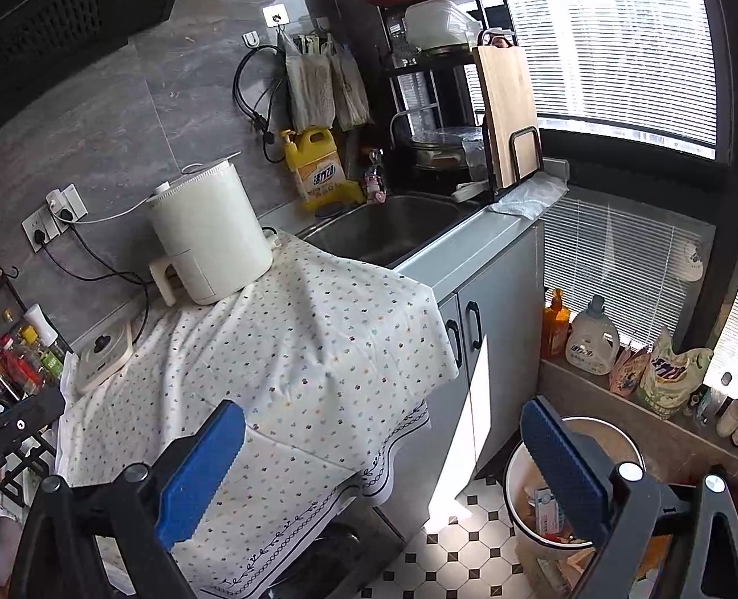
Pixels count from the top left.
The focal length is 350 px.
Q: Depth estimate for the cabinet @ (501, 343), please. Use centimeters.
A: 78.2
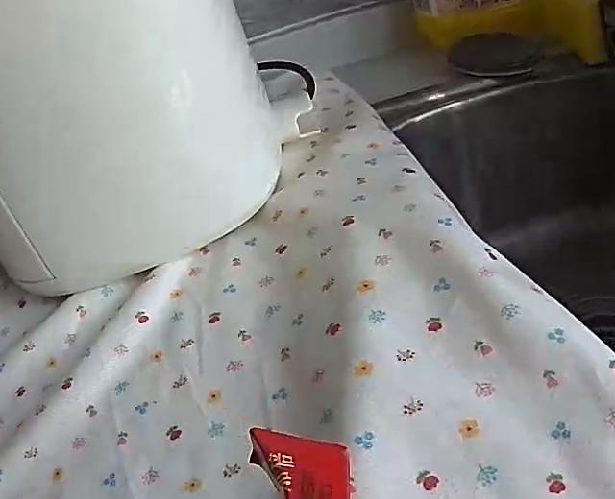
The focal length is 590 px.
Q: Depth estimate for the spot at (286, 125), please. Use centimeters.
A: 40.4
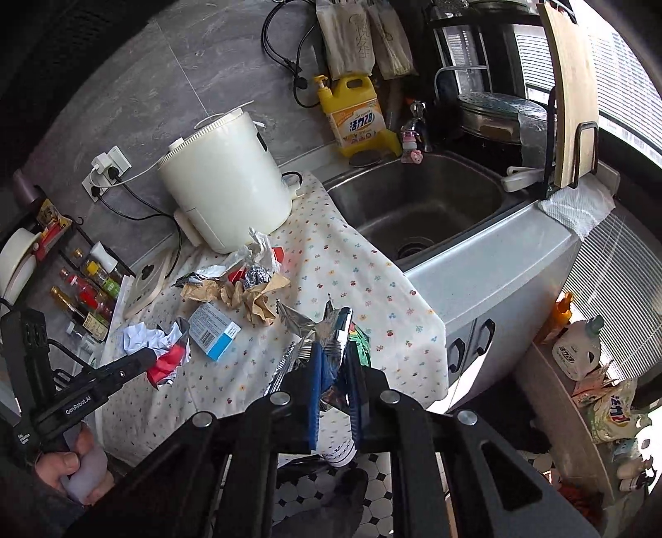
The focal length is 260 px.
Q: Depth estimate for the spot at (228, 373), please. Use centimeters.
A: 31.8
